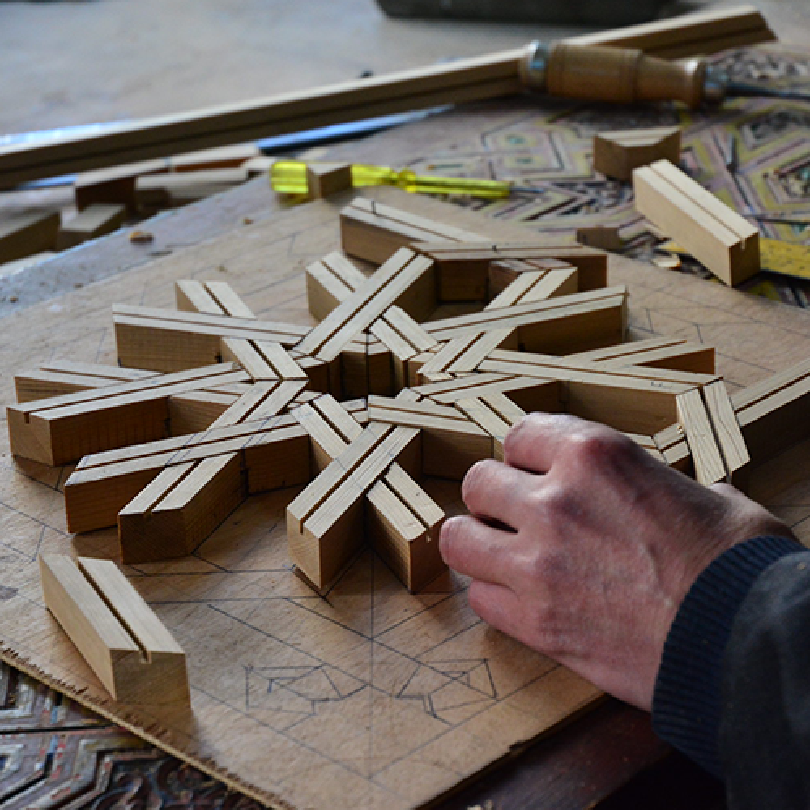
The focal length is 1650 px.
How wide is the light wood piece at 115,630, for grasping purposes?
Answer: My estimate is 4 centimeters.
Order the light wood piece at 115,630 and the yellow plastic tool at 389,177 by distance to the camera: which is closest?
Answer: Closer: the light wood piece
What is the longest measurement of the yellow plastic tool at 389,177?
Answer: Around 17 centimeters, longest side.
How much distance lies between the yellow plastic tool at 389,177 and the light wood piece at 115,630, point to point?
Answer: The distance is about 58 centimeters.
